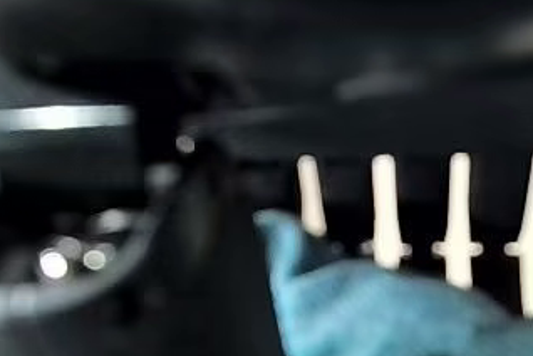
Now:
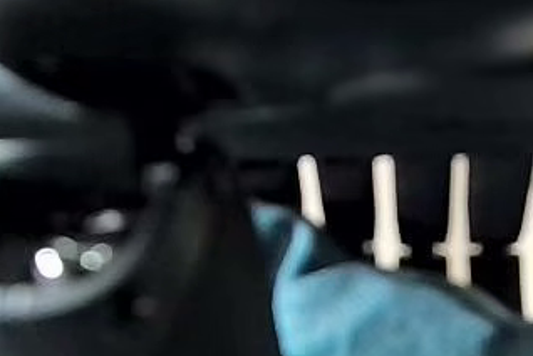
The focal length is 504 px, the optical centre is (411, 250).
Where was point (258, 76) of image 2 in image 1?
on the gripper
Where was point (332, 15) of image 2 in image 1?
on the gripper
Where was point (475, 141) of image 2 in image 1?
on the gripper
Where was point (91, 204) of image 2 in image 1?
on the gripper
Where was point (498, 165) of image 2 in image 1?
on the gripper
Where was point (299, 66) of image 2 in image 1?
on the gripper
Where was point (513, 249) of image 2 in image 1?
on the gripper
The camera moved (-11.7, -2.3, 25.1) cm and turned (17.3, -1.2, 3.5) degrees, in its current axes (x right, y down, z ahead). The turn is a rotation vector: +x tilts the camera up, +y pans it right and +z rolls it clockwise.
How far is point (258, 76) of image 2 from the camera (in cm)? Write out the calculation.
In image 1: it moves with the camera, so can't triangulate
Estimated depth ≈ 6.1 cm
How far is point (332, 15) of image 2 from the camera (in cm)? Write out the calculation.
In image 1: it moves with the camera, so can't triangulate
Estimated depth ≈ 5.4 cm
